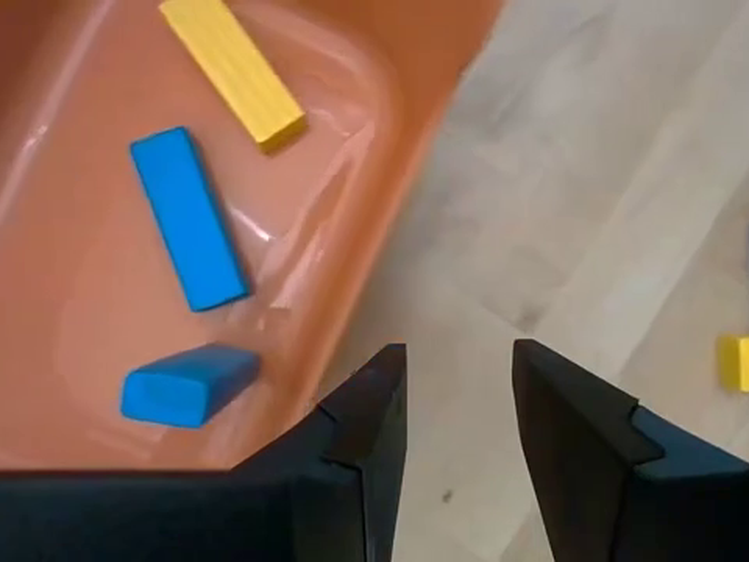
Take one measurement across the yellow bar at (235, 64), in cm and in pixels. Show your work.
Actual size ≈ 2.4 cm
Endpoints: (211, 82), (258, 48)
Apparent size = √((258 − 211)² + (82 − 48)²) = 58 px
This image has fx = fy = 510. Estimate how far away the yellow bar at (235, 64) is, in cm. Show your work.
Distance from the camera = focal length × actual size ÷ apparent size = 510 × 2.4 ÷ 58 = 21.1 cm
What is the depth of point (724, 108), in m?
0.243
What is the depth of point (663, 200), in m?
0.241
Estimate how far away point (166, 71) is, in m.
0.221
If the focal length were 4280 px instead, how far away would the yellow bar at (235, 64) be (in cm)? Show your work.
Distance from the camera = focal length × actual size ÷ apparent size = 4280 × 2.4 ÷ 58 = 177.1 cm
